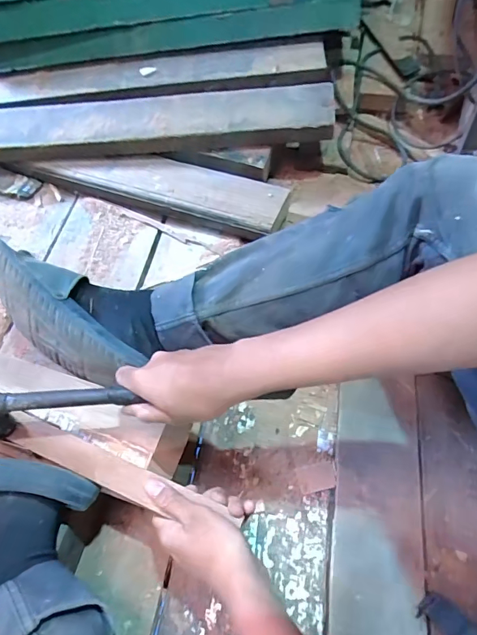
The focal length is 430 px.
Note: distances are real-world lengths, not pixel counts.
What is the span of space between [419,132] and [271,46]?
360mm

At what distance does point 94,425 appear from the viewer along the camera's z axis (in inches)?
19.17

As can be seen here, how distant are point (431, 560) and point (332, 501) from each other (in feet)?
0.398

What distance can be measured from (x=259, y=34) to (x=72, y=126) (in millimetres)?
396

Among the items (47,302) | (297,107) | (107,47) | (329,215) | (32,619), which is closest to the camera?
(32,619)

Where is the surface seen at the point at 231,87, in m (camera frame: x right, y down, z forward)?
(-0.012, -0.433, 0.820)

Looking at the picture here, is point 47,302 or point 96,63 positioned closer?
point 47,302

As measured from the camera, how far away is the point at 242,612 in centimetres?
31.5

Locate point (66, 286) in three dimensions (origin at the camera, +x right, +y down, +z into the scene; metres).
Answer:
(-0.203, -0.036, 0.513)

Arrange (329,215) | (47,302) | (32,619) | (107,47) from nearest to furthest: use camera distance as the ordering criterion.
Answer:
(32,619)
(47,302)
(329,215)
(107,47)

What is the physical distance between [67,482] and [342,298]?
1.150ft

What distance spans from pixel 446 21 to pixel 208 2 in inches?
24.67

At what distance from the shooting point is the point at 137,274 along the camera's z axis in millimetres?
776

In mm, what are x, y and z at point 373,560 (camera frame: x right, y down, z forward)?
(153, 275, 487)

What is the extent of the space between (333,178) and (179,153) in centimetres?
30.3

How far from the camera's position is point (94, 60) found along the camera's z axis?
878 mm

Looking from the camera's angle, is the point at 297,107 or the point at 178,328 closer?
the point at 178,328

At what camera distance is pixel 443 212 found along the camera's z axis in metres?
0.449

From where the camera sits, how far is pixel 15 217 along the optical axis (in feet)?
2.822

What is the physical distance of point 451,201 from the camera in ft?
1.465

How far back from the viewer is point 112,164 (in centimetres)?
83.5

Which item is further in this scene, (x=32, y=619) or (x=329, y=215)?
(x=329, y=215)

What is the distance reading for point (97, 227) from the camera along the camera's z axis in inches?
32.70
